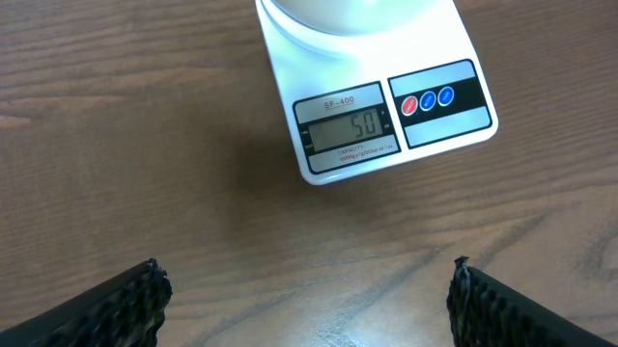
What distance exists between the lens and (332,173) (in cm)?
22.1

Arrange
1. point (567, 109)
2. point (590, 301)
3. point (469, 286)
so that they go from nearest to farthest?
point (469, 286) → point (590, 301) → point (567, 109)

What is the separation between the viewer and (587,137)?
0.794ft

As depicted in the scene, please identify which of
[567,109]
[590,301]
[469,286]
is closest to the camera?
[469,286]

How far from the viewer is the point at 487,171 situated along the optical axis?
0.774ft

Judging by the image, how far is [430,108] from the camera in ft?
0.75

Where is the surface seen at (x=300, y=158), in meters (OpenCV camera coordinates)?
(-0.007, -0.011, 0.222)

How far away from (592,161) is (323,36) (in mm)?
225

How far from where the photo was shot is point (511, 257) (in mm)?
222

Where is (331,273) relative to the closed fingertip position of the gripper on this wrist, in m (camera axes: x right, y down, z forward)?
(0.015, 0.036, 0.125)

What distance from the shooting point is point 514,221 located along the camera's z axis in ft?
0.75

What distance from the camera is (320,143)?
22.3 cm

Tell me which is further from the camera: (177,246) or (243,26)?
(243,26)

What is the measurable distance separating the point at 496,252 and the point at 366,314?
0.341 feet

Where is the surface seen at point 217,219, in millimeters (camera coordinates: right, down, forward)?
(-68, 33, 228)

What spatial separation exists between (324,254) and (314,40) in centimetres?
15.3

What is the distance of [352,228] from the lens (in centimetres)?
22.7

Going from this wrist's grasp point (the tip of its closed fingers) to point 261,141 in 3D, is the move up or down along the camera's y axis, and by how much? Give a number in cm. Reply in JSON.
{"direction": "up", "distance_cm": 5.9}

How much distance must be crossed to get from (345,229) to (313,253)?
0.094 feet

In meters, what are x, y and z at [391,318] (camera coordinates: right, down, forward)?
(0.055, 0.099, 0.214)

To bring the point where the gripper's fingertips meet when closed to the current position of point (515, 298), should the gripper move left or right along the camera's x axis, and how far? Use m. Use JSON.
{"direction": "right", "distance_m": 0.050}

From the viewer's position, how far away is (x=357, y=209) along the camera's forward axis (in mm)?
230

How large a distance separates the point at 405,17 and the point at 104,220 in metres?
0.26

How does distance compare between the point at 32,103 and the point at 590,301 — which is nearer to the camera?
the point at 590,301

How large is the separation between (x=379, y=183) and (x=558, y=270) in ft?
0.46

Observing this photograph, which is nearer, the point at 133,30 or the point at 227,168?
the point at 227,168

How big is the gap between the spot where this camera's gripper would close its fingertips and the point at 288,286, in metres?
0.13
